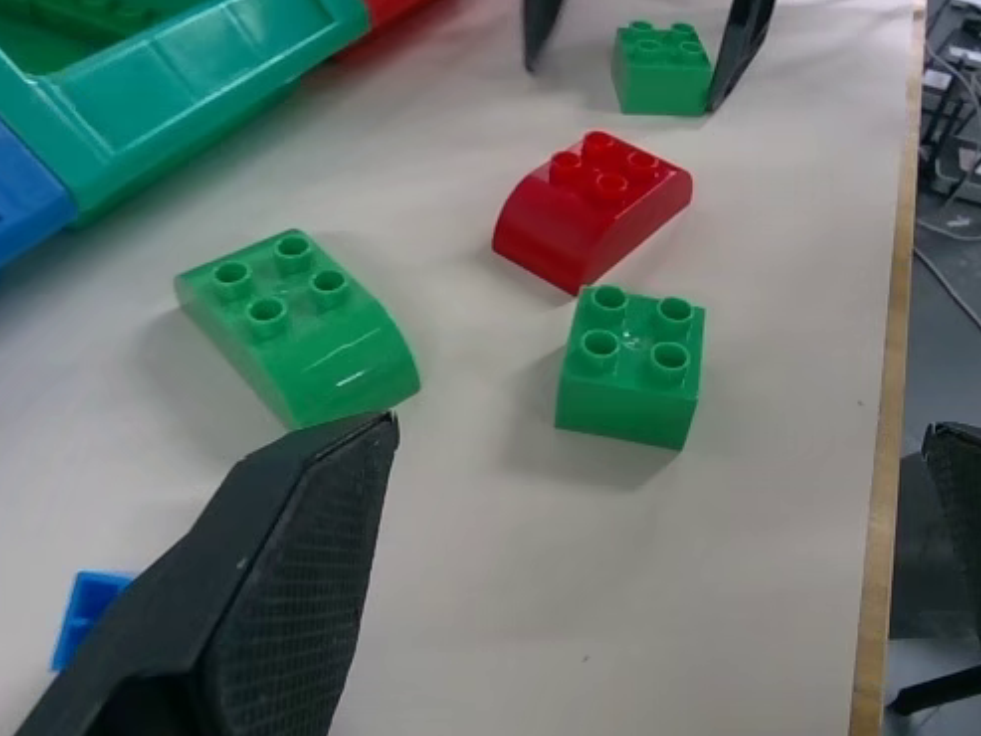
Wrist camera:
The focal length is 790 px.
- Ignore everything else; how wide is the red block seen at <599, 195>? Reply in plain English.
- Close to 0.034 m.
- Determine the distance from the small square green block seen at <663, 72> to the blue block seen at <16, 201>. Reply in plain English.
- approx 0.195 m
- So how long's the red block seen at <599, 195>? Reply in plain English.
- It's 0.050 m long.
